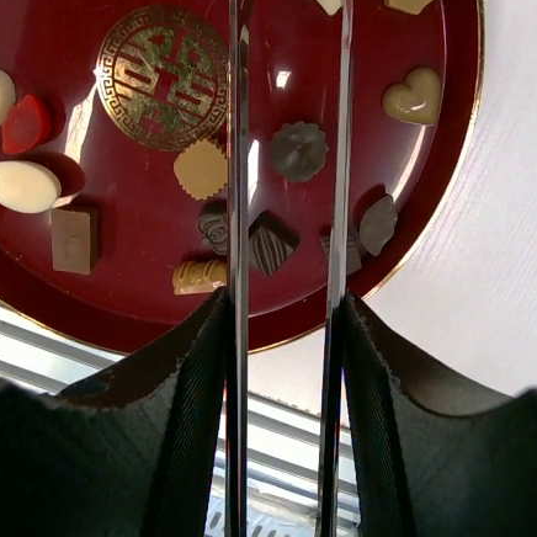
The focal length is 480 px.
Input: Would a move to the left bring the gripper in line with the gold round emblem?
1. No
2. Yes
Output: 2. Yes
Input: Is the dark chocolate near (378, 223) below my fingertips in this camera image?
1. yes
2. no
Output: 2. no
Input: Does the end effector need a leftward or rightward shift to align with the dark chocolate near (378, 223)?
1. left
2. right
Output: 2. right
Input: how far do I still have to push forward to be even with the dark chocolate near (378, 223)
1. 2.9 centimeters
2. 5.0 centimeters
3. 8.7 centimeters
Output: 3. 8.7 centimeters
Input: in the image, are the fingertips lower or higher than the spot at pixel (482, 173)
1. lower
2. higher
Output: 1. lower
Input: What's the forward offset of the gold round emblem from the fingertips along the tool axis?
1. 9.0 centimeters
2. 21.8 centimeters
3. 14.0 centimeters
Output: 3. 14.0 centimeters
